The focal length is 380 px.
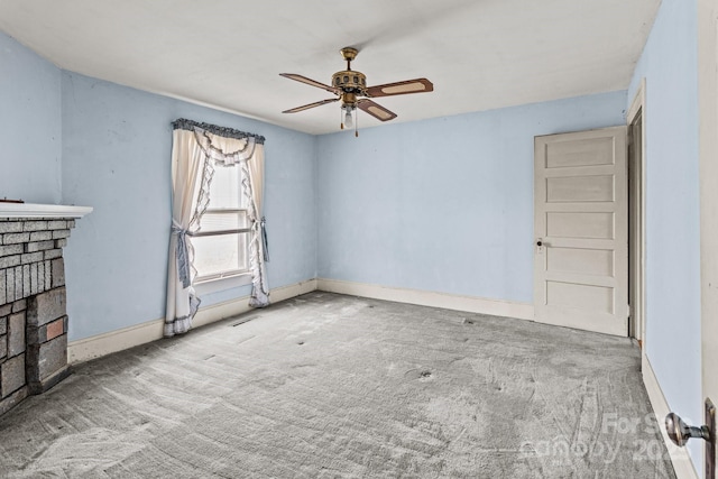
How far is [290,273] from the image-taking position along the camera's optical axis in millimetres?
5727

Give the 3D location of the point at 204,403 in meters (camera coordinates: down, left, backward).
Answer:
(1.14, 1.07, -2.63)

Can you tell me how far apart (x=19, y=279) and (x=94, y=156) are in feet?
4.27

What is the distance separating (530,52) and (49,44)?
3.60 m

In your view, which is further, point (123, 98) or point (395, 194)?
point (395, 194)

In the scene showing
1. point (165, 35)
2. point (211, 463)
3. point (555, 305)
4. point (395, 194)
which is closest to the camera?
point (211, 463)

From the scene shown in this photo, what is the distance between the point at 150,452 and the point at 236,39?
2.71 m

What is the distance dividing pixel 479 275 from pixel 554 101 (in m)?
2.20

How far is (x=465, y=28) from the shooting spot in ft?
8.57

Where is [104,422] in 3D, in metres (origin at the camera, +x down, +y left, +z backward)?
(1.15, 1.60, -2.39)

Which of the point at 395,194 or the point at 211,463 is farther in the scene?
the point at 395,194

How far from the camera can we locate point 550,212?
424cm

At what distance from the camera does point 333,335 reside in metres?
4.01

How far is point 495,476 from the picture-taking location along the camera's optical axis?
74.5 inches

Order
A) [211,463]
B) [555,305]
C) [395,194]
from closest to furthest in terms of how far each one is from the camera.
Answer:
[211,463] → [555,305] → [395,194]

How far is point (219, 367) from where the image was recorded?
3230 millimetres

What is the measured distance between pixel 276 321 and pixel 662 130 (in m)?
3.95

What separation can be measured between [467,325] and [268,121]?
3681 millimetres

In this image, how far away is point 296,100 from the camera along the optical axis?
165 inches

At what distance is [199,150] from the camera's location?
4219 mm

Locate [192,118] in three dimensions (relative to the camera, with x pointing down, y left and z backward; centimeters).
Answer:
(-136, 187, -424)

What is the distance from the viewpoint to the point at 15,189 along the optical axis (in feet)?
8.84

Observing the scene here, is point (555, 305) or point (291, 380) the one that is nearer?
point (291, 380)
